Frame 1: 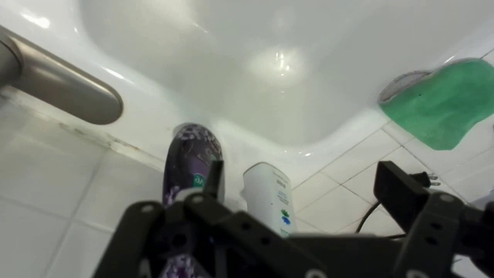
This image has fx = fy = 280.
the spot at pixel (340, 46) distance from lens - 0.32 m
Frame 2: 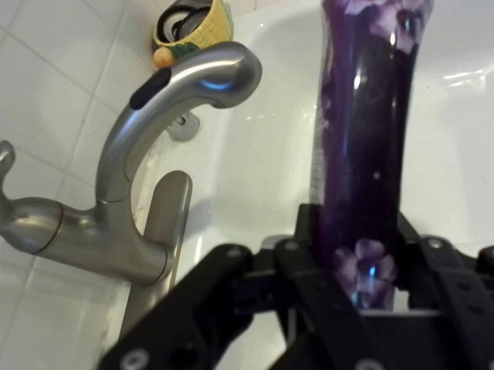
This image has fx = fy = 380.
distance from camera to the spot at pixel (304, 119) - 0.72 m
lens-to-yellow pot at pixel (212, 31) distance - 0.60 m
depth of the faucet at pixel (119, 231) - 0.40 m
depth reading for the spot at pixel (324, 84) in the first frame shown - 0.35 m
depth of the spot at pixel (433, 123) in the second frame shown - 0.60 m
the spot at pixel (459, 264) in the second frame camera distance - 0.11 m
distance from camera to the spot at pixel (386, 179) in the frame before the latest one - 0.15 m
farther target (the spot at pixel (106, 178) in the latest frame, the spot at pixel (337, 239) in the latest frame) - The spot at pixel (106, 178) in the latest frame
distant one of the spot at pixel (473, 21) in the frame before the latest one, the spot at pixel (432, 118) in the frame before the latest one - The spot at pixel (432, 118) in the frame before the latest one
